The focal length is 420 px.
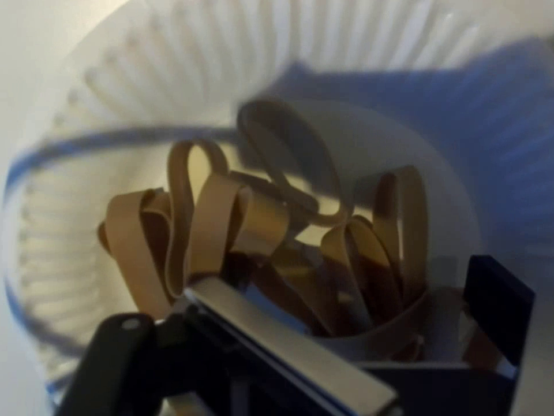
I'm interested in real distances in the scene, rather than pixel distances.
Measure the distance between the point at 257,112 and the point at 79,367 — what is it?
0.100 meters

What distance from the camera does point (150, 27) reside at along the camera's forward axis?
14.0 cm

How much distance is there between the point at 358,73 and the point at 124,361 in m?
0.117

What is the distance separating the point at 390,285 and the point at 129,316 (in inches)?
3.69

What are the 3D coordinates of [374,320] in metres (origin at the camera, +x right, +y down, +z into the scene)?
(0.036, 0.042, 0.157)

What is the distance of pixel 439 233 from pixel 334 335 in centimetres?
6.0

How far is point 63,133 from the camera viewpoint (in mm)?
152

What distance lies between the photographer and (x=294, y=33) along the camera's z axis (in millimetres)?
142

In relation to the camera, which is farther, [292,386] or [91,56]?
[91,56]

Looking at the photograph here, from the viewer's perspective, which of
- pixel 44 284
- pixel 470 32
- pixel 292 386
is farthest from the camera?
pixel 44 284

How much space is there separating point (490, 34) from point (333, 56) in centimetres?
5.1

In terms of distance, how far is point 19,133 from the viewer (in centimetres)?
15.8

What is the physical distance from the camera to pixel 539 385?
79 mm

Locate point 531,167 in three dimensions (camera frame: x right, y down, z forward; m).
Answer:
(0.092, -0.015, 0.153)

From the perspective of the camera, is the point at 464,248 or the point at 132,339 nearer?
the point at 132,339

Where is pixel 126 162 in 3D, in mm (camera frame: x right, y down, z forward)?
(-56, -17, 158)

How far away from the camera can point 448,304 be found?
0.535 ft

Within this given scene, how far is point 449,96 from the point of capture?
0.149m

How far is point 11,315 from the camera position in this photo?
17.2 cm

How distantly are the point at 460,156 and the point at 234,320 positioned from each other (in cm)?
10.6

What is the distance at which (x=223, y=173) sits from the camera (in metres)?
0.154

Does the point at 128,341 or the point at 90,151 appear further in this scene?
the point at 90,151

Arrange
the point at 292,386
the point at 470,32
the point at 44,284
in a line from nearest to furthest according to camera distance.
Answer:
the point at 292,386 < the point at 470,32 < the point at 44,284
